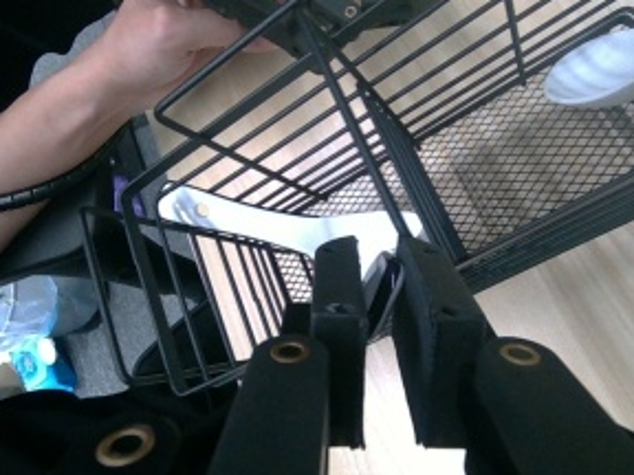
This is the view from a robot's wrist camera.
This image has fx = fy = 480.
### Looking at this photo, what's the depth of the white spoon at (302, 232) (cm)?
Approximately 21.0 centimeters

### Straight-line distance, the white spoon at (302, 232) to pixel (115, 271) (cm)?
Approximately 33.9 centimeters

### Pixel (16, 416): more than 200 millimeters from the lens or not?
Yep

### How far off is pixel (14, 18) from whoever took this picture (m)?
Approximately 1.109 meters

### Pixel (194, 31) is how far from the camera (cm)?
Approximately 24.4 centimeters

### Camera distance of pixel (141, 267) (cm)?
Approximately 17.3 centimeters

